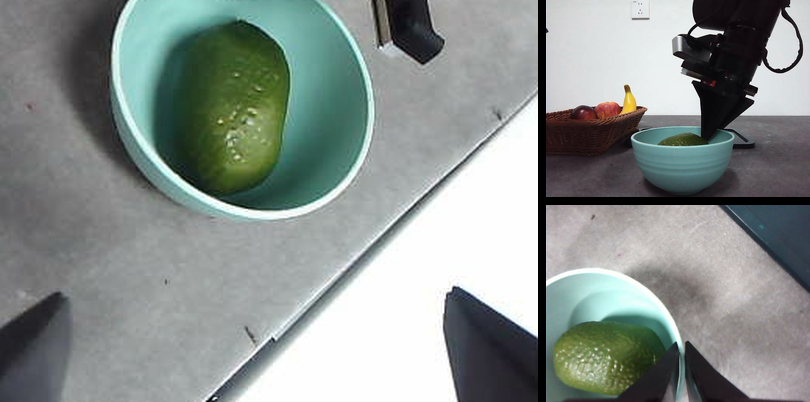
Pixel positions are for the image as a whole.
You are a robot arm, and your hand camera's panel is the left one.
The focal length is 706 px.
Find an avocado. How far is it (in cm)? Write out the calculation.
Pixel: (234, 107)
Opposite edges: (175, 101), (285, 116)
Size in pixels = √((285 − 175)² + (116 − 101)²) = 111 px
Physical size ≈ 5.1 cm
Depth = focal length × physical size ÷ size in pixels = 706 × 5.1 ÷ 111 = 32.4 cm
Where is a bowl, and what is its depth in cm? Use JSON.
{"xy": [330, 77], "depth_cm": 34.1}
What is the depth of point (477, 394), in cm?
10.5
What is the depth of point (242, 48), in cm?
31.8
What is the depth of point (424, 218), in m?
0.387
